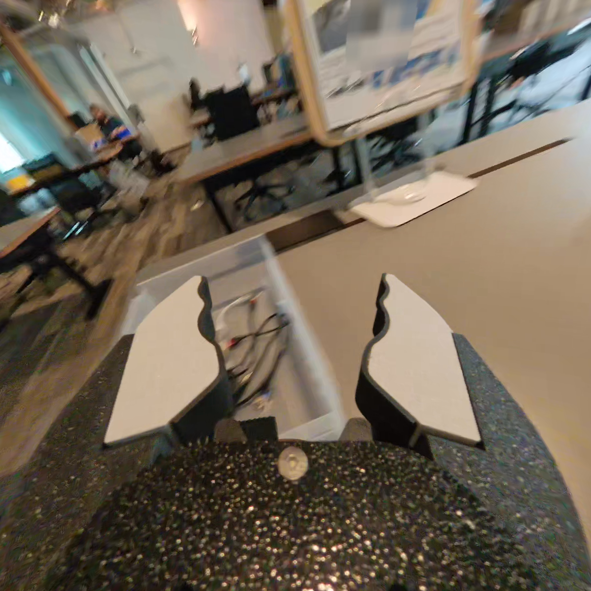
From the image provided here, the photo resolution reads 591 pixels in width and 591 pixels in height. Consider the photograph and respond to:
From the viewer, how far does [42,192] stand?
350.0cm

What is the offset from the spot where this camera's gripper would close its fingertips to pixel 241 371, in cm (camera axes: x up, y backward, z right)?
(-11.7, -20.1, -7.5)

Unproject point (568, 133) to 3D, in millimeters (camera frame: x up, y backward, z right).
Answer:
(373, -570, 629)

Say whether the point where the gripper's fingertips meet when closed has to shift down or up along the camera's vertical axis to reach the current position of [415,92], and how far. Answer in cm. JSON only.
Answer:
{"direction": "up", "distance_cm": 37.8}

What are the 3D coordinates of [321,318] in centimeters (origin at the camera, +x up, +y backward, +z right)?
(-3.5, -37.8, 4.0)

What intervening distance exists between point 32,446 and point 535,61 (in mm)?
4193

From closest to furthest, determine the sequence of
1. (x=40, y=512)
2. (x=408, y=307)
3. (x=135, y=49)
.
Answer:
(x=40, y=512), (x=408, y=307), (x=135, y=49)

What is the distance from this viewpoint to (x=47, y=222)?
6.862 ft

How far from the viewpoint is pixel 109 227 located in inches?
141.99

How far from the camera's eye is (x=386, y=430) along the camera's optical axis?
0.226 ft

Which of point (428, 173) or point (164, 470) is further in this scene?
point (428, 173)

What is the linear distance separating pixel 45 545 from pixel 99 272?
10.694 feet

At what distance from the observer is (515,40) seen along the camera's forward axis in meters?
1.590

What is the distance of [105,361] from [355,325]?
0.312 meters

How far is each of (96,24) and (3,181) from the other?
11.181ft

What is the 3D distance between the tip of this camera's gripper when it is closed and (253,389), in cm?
23.0

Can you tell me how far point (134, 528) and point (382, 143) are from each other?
2.588m

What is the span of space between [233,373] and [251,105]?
288.4cm

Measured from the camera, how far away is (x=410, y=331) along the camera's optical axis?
0.086 m

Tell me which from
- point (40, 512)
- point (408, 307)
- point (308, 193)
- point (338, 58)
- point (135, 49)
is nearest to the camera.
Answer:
point (40, 512)

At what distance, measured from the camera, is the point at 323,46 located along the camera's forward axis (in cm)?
42.4

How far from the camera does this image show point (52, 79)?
4.869m

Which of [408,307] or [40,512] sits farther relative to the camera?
[408,307]

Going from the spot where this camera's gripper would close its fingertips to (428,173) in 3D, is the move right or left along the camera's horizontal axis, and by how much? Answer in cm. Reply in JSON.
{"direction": "right", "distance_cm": 30.3}

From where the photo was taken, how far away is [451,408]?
0.206ft

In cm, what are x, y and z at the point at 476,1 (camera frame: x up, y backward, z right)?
(51.2, -43.2, 31.6)

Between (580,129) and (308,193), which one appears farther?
(308,193)
